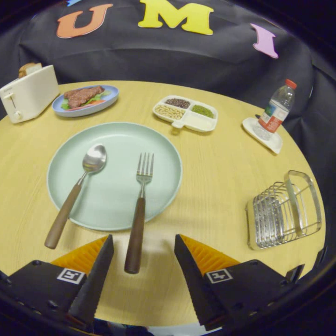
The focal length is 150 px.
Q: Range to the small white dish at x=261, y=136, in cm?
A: 38 centimeters
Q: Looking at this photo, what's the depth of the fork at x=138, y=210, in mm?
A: 171 millimeters
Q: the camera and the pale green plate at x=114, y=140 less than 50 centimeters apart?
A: Yes
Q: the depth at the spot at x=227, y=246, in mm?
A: 184 millimeters
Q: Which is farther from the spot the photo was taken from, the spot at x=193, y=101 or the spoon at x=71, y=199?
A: The spot at x=193, y=101
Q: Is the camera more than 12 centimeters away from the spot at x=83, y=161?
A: Yes
